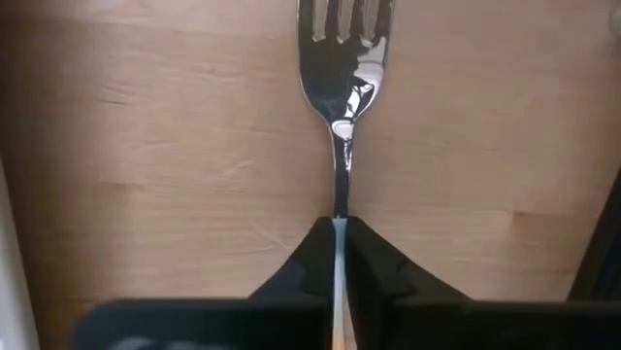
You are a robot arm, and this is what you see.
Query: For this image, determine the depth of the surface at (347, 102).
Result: 84 millimetres
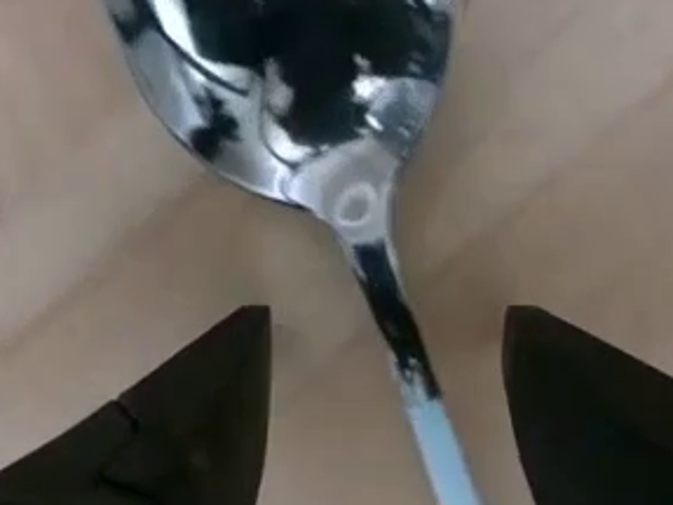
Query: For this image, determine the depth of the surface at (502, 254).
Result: 115 millimetres
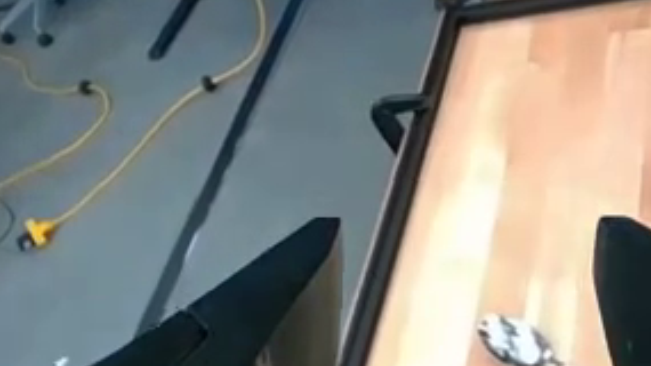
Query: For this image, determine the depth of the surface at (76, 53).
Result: 3613 millimetres
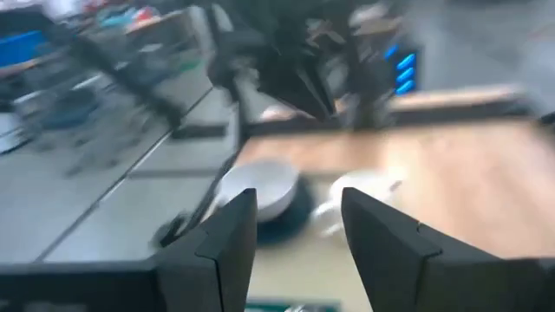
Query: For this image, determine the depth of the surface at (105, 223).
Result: 2145 millimetres
